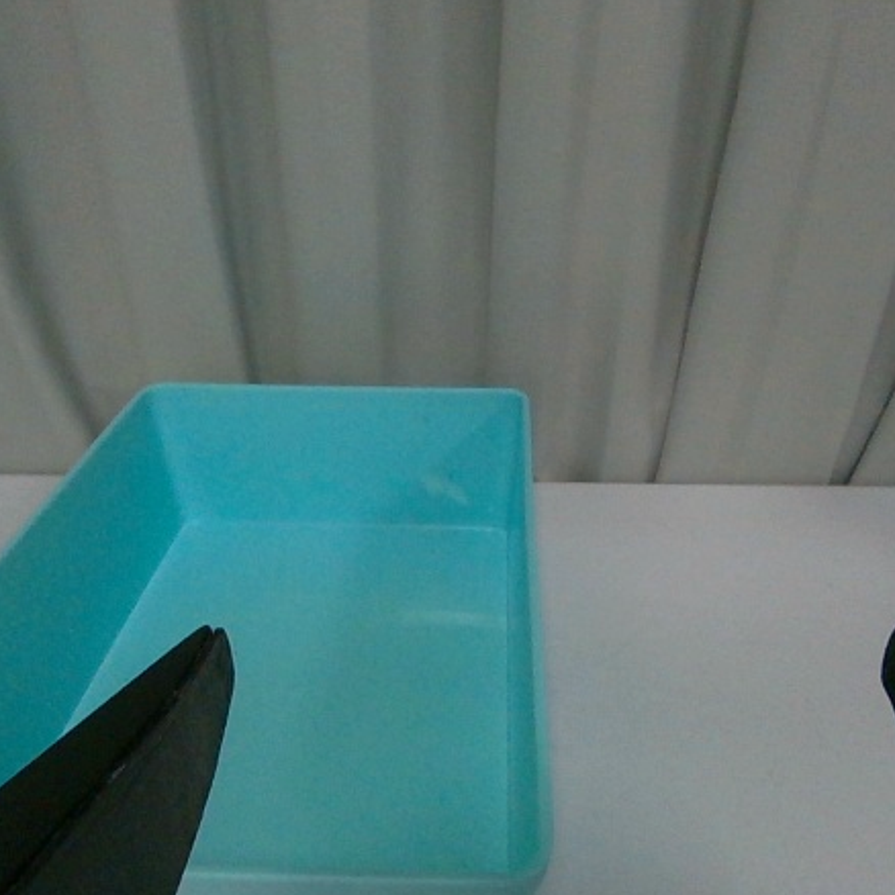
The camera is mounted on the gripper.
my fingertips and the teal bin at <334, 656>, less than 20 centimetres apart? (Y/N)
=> N
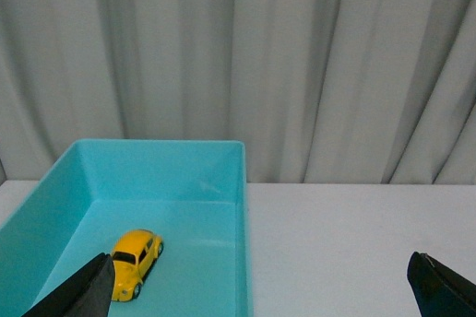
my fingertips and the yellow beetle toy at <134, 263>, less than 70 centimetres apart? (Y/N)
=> Y
